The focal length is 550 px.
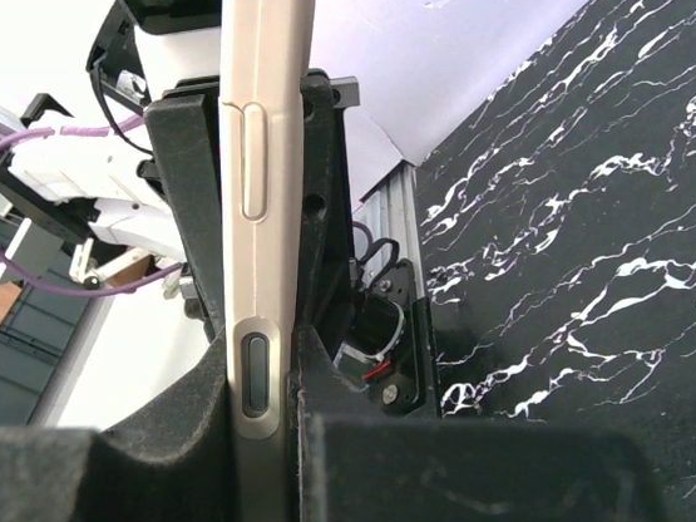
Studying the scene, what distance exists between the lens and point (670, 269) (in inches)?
14.55

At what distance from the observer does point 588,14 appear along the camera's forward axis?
0.595 meters

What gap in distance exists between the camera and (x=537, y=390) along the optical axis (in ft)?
1.324

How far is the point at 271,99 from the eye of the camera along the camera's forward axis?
0.261 ft

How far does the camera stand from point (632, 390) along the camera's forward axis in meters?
0.346

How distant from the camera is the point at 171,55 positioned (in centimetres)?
19.2

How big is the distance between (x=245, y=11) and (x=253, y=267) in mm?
38

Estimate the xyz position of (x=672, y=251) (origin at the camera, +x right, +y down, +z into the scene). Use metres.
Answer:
(0.211, -0.006, 0.374)

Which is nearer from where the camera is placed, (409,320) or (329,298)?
(329,298)

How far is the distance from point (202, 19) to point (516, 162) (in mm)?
443

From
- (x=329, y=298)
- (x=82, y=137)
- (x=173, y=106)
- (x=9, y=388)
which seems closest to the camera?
(x=173, y=106)

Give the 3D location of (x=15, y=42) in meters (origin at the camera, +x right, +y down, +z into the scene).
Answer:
(-0.421, -0.277, 0.653)

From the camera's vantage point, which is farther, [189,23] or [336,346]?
[336,346]

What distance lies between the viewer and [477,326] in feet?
1.608

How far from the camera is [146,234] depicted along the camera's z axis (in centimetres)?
49.8

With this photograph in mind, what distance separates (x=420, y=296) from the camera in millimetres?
585

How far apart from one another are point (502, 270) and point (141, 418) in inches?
17.93

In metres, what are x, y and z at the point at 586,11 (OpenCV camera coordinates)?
(0.251, -0.264, 0.603)

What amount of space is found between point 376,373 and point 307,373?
47.3 centimetres

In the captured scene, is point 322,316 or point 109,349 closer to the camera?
point 322,316

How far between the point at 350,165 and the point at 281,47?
717 millimetres

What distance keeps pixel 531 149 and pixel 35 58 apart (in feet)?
1.999

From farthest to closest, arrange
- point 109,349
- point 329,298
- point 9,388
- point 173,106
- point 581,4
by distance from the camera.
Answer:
point 109,349, point 9,388, point 581,4, point 329,298, point 173,106
